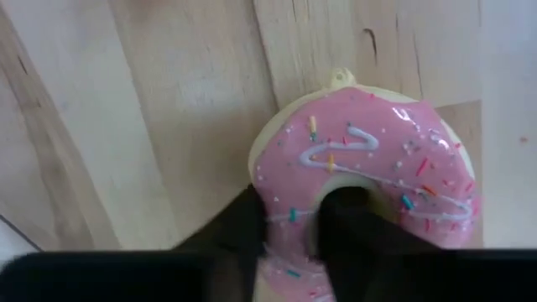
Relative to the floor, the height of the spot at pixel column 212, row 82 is zero centimetres.
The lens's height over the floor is eleven centimetres.
